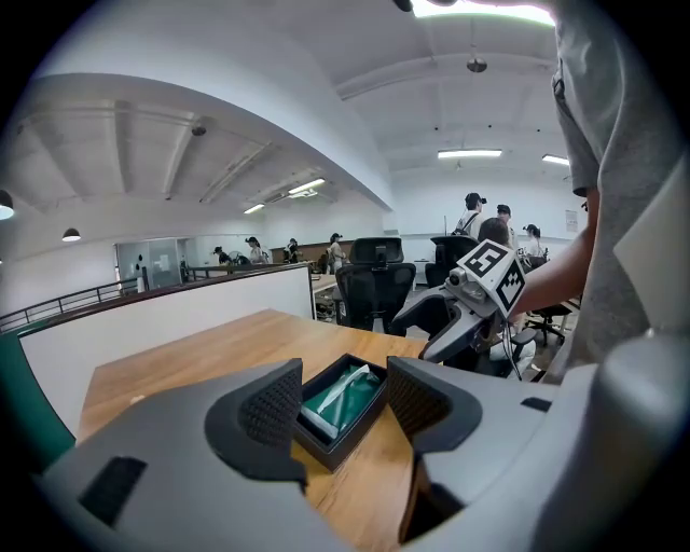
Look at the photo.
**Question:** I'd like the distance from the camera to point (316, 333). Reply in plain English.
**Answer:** 676 mm, roughly.

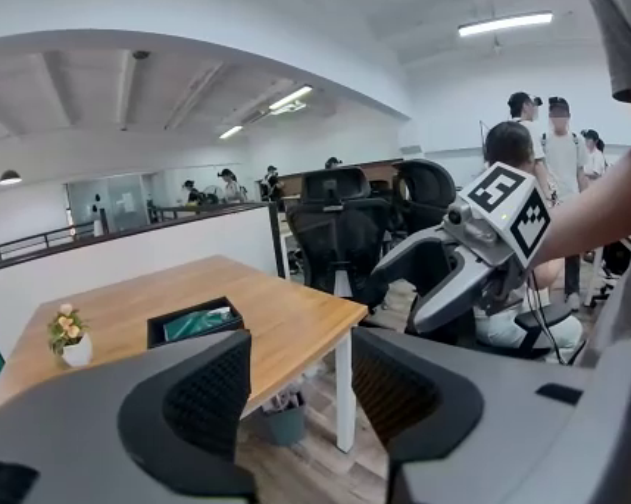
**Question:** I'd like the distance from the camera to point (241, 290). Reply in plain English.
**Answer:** 809 mm, roughly.

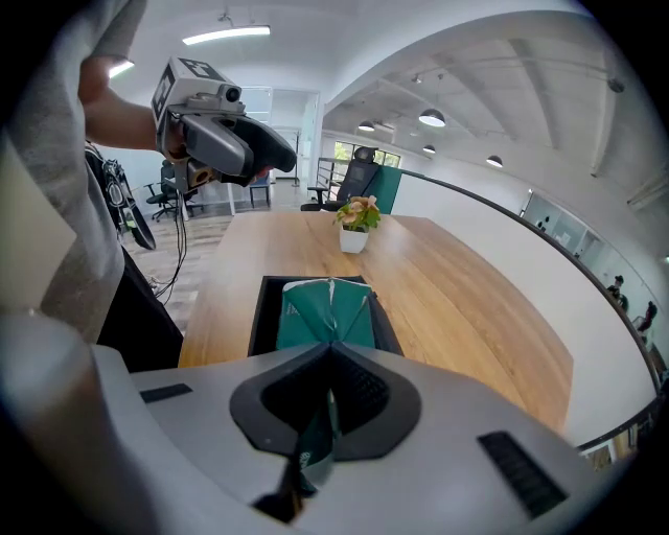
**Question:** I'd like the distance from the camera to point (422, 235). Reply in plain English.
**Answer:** 621 mm, roughly.

